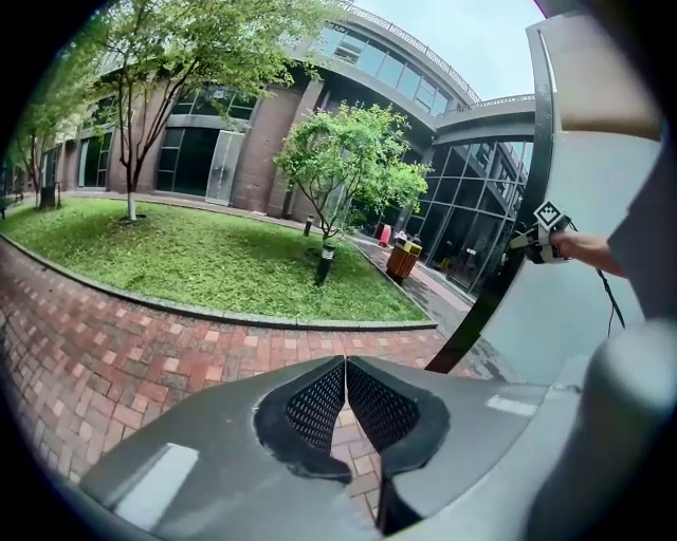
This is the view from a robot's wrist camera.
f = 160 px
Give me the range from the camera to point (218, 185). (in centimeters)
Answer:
432.2
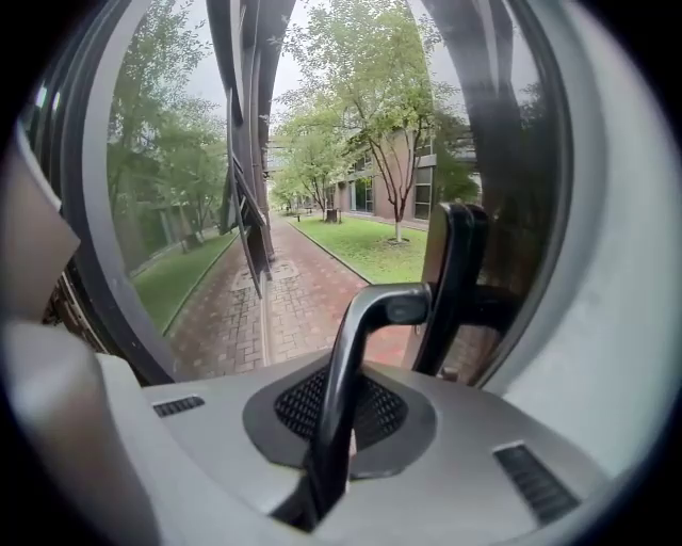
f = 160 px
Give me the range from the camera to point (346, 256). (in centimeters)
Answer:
335.2
